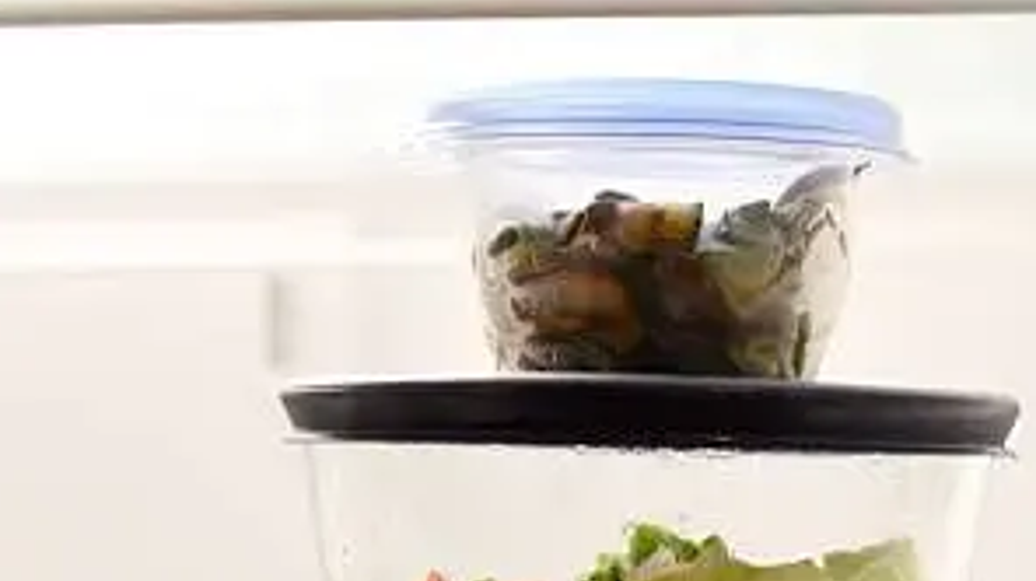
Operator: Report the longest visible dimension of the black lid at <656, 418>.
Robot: That's around 13.9 cm.
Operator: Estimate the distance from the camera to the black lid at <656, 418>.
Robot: 85.2 cm from the camera.
